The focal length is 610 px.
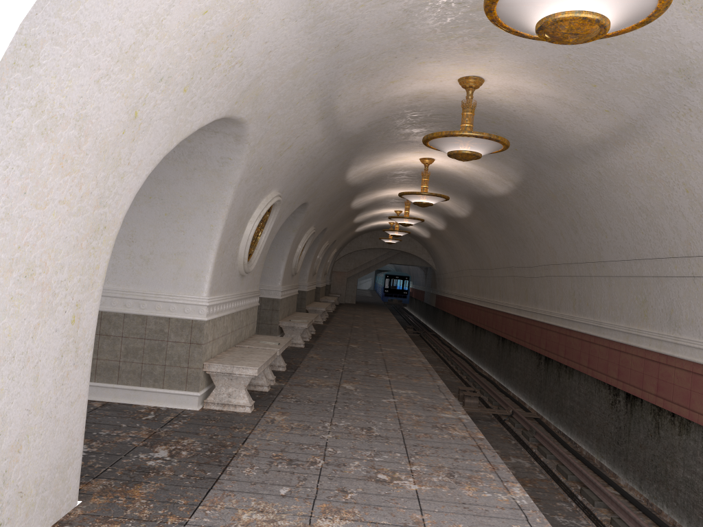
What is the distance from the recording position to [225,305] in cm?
753

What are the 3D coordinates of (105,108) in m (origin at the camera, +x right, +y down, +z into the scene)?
(-1.28, -0.81, 3.16)

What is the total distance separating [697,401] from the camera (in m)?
6.94

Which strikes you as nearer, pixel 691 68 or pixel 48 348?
pixel 48 348

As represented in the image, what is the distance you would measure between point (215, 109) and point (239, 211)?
2.55 m

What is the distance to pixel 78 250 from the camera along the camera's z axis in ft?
11.4

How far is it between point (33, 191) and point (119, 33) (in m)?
0.85

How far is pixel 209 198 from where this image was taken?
6.40 metres

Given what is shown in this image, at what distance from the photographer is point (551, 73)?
21.2 feet

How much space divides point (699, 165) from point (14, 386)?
6.20 meters

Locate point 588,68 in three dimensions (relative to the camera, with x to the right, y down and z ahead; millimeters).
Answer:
(2336, -1929, 6014)

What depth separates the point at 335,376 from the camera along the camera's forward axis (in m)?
9.54

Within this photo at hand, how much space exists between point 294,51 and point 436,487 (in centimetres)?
363

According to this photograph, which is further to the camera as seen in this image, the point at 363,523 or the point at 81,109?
the point at 363,523

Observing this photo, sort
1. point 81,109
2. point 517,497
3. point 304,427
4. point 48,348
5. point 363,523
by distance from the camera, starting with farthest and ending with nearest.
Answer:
point 304,427, point 517,497, point 363,523, point 48,348, point 81,109

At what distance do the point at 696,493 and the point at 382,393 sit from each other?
12.9 feet

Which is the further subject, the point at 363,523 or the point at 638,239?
the point at 638,239

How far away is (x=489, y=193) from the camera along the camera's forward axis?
42.9ft

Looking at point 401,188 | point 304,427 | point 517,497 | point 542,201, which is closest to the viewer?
point 517,497

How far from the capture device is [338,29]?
16.0ft

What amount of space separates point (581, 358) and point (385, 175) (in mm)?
5710

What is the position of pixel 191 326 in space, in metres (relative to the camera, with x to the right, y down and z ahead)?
(-1.74, 0.68, 6.63)

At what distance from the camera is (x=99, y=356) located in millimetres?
6639
